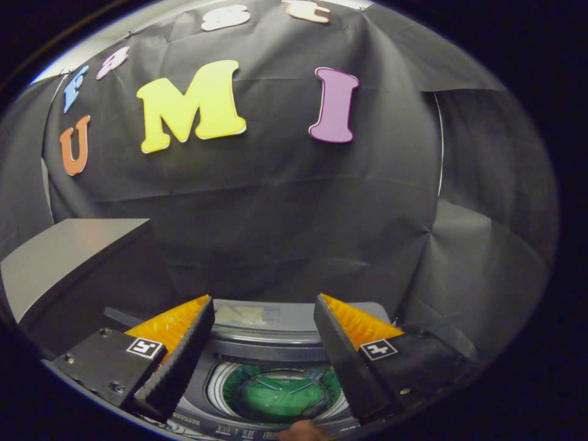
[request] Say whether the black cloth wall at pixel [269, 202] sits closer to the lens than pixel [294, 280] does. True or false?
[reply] true
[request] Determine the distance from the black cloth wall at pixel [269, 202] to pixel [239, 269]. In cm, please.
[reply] 31.4
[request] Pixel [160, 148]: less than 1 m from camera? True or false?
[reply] true
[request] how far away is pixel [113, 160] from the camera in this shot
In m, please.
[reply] 0.467
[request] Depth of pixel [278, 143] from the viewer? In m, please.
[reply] 0.524
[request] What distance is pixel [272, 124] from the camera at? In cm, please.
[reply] 49.4
